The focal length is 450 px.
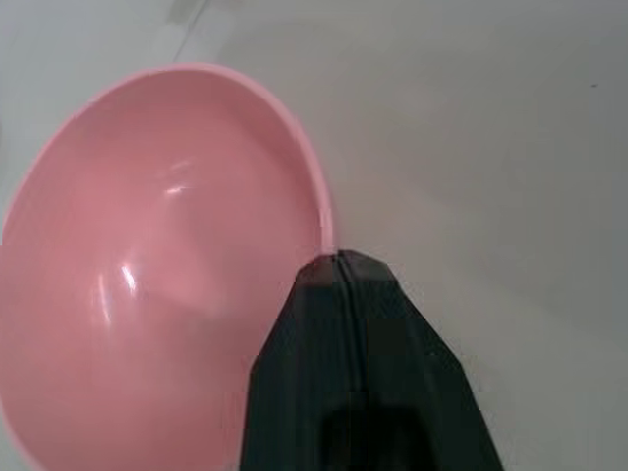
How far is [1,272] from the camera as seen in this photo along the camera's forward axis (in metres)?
0.171

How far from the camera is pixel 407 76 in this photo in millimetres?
187

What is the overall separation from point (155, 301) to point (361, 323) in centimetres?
14.3

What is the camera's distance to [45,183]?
7.00 inches

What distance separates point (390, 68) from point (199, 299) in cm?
12.6

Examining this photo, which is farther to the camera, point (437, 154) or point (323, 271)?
point (437, 154)

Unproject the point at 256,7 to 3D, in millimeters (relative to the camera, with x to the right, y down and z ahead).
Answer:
(-33, -130, 252)

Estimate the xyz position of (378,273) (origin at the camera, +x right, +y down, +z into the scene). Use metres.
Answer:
(0.011, 0.007, 0.078)

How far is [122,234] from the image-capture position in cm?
19.0

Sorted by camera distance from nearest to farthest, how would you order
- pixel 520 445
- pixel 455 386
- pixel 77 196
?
pixel 455 386
pixel 520 445
pixel 77 196

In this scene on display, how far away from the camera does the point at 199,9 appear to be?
281mm

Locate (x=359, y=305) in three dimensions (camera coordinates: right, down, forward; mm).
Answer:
(7, 11, 69)

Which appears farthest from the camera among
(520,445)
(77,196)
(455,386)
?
(77,196)

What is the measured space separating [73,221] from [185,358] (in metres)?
0.075

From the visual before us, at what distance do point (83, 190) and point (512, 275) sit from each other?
0.551 feet

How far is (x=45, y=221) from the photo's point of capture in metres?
0.182

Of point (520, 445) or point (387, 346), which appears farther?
point (520, 445)

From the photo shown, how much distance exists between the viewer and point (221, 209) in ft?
0.590

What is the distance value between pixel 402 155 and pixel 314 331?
4.95 inches

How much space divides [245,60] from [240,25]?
2.6 cm

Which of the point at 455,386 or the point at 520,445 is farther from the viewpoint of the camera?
the point at 520,445

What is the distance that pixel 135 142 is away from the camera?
0.576 feet

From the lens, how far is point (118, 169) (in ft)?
0.598
